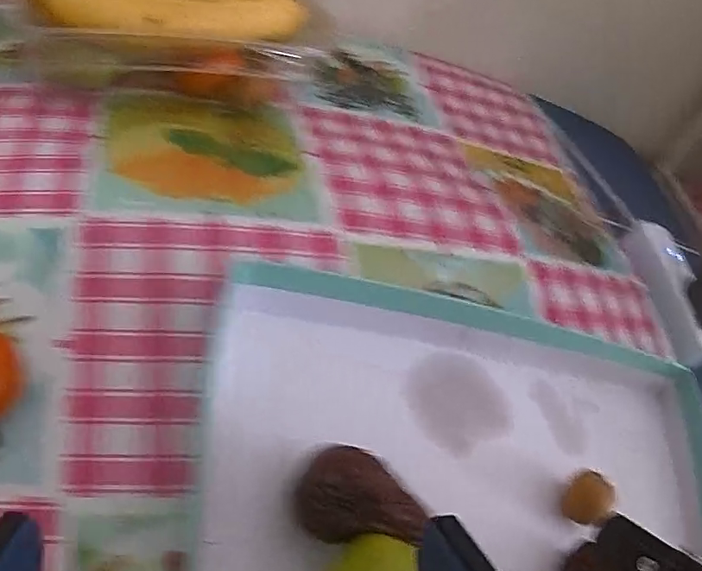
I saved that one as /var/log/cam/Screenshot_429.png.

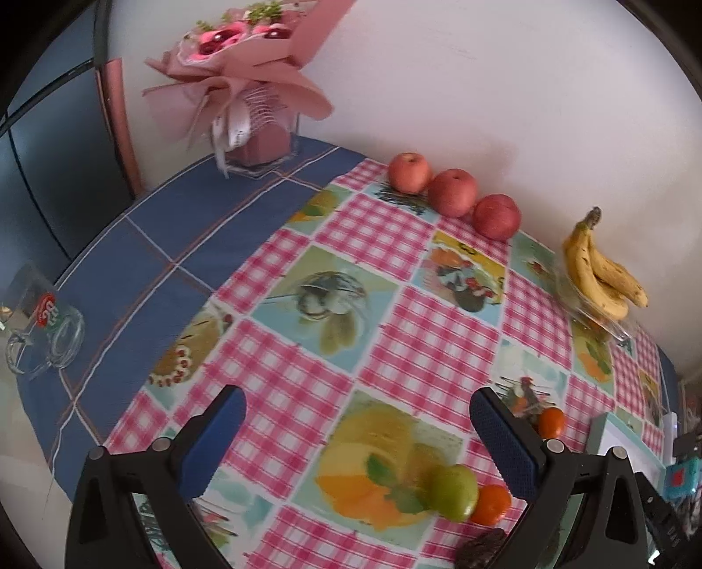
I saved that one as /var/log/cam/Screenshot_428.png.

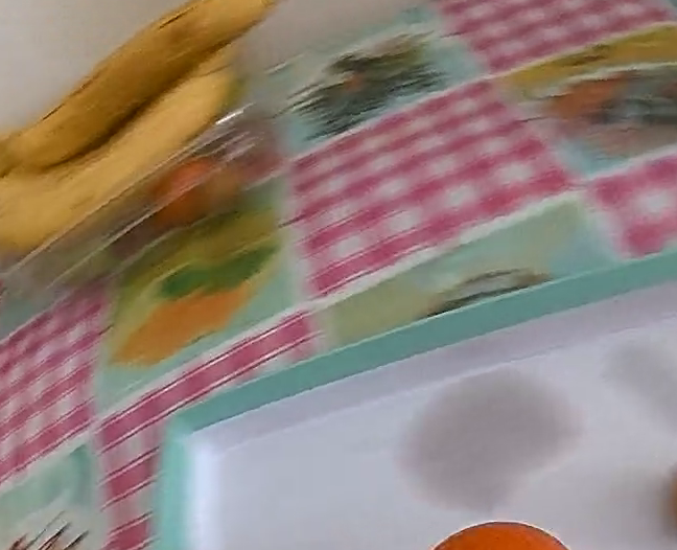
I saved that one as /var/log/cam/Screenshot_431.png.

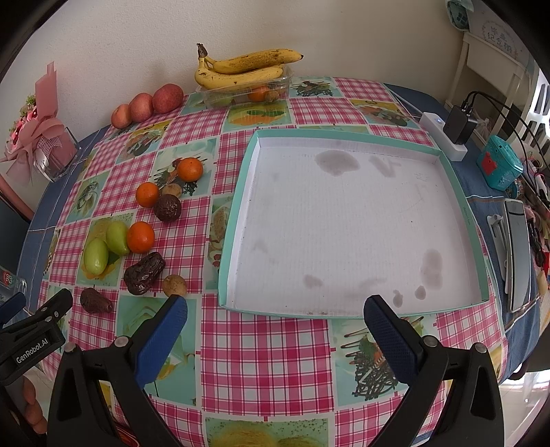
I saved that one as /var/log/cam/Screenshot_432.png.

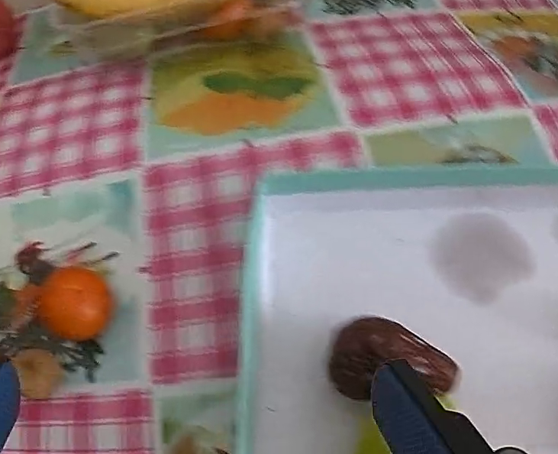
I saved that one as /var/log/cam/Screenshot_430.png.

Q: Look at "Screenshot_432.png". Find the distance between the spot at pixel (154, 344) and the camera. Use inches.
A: 2.6 inches.
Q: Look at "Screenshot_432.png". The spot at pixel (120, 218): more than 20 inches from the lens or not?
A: No.
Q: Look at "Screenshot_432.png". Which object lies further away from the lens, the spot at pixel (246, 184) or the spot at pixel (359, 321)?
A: The spot at pixel (246, 184).
